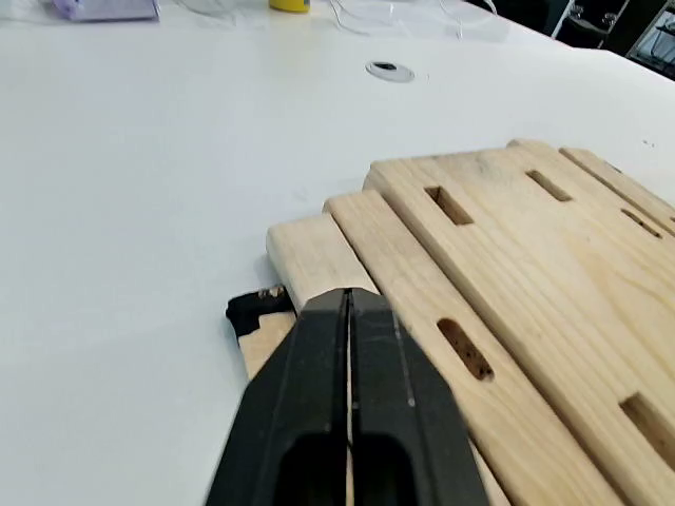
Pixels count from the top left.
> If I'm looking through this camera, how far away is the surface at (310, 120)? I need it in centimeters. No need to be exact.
27 centimeters.
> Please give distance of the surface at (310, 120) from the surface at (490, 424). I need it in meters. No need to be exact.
Around 0.26 meters.
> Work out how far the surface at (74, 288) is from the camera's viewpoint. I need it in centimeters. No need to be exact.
14 centimeters or so.
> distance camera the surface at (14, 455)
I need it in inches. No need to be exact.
Roughly 4 inches from the viewpoint.
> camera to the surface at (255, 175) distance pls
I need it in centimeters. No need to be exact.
21 centimeters, roughly.
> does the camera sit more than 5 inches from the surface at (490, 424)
No
